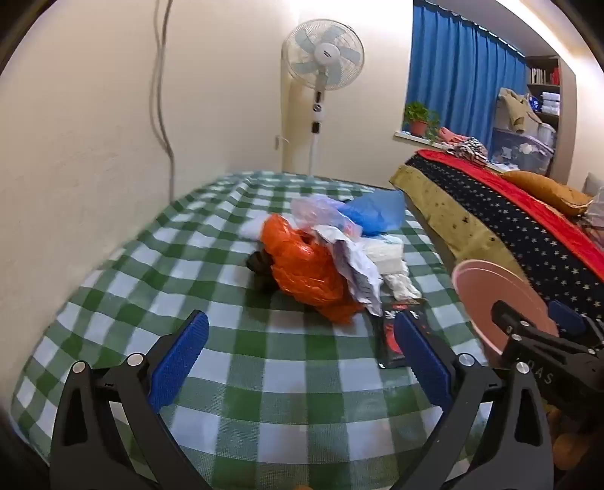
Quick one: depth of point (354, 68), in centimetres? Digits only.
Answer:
97.5
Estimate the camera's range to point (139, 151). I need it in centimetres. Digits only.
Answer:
26.3
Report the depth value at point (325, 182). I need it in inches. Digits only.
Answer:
22.4
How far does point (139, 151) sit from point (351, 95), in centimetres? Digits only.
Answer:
143.0
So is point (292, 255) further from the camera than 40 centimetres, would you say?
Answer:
No.
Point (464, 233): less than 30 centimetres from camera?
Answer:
No.
